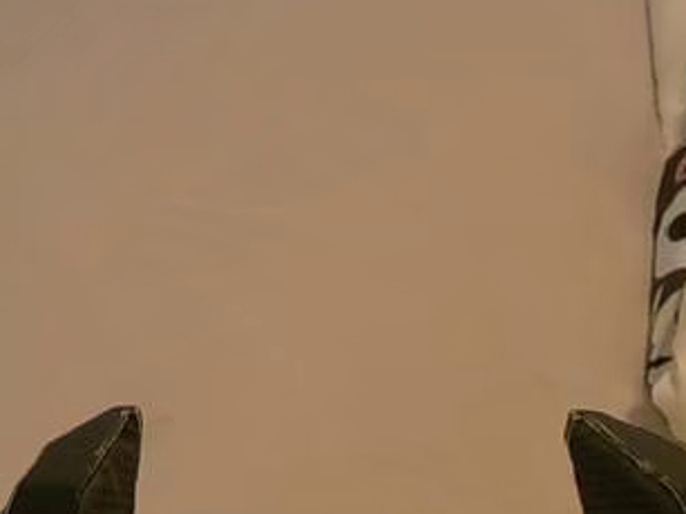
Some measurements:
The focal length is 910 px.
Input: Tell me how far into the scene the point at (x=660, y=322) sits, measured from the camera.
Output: 18.4 inches
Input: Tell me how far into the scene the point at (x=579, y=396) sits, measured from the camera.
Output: 18.0 inches
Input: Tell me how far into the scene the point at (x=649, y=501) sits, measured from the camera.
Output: 3.5 inches
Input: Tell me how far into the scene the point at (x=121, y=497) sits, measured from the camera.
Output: 3.8 inches
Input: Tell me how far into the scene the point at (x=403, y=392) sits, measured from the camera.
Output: 18.0 inches
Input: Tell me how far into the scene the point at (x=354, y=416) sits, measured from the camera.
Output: 17.6 inches
